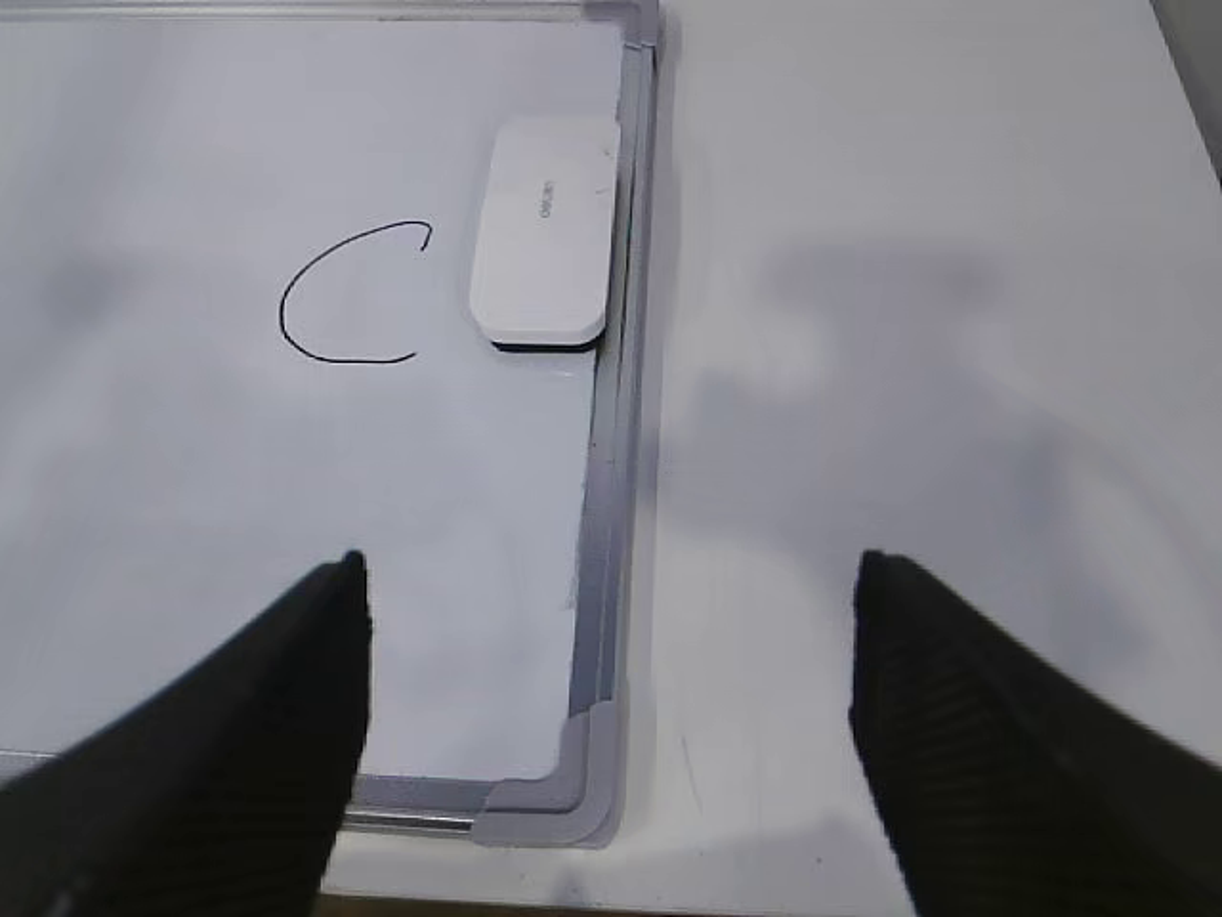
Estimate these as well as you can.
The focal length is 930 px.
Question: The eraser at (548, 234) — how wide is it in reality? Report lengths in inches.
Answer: Somewhere near 2.4 inches.

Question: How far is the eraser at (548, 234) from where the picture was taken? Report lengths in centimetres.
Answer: Somewhere near 42.0 centimetres.

